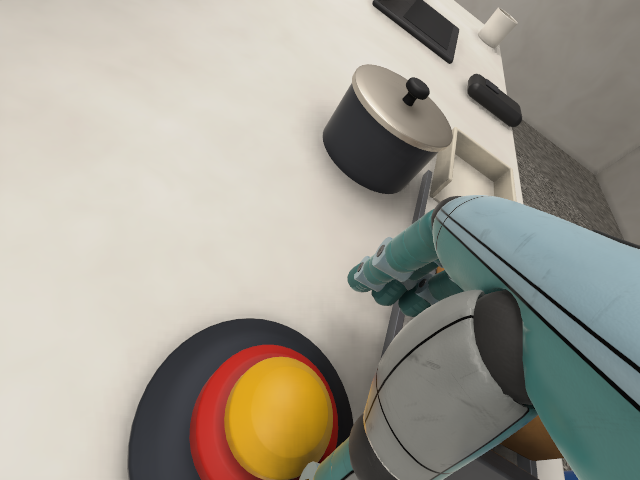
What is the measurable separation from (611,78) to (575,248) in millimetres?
4526

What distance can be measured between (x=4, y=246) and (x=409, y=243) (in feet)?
0.712

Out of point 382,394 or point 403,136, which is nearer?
point 382,394

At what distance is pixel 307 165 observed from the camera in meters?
0.355

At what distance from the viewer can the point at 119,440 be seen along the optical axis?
168 mm

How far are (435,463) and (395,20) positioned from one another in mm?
907

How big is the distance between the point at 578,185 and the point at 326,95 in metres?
3.901

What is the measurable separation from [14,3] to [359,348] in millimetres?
403

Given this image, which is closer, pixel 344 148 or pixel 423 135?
pixel 423 135

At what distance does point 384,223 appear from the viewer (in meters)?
0.361

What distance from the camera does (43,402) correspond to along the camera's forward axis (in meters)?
0.163

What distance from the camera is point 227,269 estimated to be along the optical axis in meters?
0.246

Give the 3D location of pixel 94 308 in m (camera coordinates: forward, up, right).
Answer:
(0.194, -0.038, -0.126)

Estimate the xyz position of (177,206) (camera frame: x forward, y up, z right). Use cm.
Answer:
(25.6, 2.5, -10.5)

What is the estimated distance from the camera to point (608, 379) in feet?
0.178

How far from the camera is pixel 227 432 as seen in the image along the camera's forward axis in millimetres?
151

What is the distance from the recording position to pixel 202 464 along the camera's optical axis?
14.9cm

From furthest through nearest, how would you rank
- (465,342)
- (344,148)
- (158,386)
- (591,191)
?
1. (591,191)
2. (344,148)
3. (158,386)
4. (465,342)

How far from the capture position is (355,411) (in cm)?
23.2

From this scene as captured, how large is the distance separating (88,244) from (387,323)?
8.73 inches

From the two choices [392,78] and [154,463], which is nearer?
[154,463]

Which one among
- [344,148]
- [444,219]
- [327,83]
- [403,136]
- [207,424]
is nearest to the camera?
[444,219]

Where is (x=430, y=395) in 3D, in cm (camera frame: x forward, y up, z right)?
(8.3, -3.7, 2.7)
